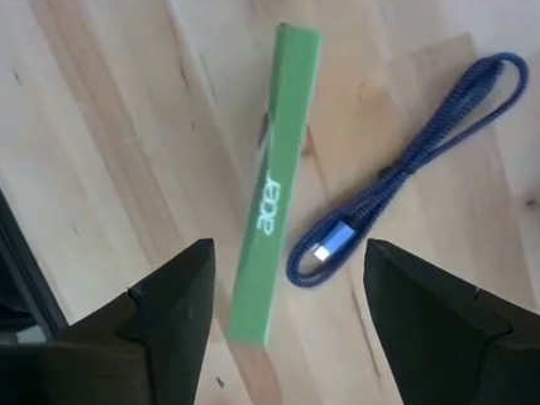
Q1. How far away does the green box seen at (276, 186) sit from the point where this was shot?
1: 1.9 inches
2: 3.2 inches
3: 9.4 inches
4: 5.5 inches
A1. 4

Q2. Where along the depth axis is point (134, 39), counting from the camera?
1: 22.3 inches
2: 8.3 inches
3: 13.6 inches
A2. 2

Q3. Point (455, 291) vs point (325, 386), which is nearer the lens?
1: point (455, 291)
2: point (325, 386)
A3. 1

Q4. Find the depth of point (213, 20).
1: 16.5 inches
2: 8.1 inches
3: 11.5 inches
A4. 2

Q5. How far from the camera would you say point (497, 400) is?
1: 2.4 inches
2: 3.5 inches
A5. 1

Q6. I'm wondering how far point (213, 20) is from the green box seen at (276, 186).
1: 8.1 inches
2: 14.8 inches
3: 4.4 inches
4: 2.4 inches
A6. 3

